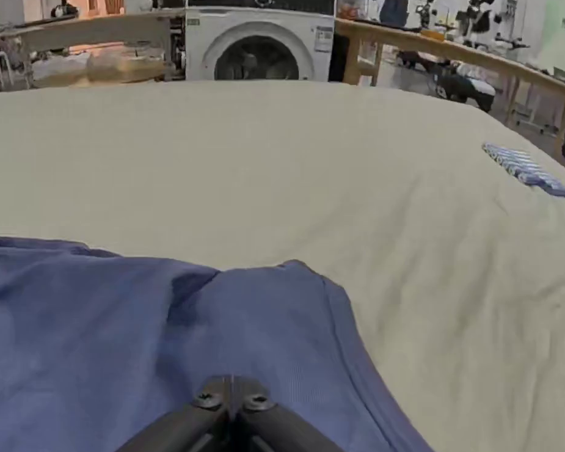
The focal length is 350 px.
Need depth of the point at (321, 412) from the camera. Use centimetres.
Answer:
18.7 centimetres
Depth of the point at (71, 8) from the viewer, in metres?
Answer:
2.588 metres
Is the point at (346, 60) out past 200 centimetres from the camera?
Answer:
No
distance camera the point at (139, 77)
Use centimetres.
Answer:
142.5 centimetres
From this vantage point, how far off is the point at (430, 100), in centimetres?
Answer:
90.8 centimetres
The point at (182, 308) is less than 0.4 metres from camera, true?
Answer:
Yes
